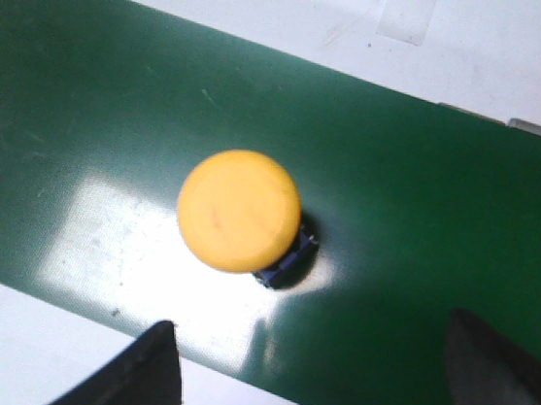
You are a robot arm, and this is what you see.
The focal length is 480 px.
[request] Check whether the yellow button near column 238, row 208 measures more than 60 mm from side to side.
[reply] no
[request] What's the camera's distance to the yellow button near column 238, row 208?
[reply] 0.146 m
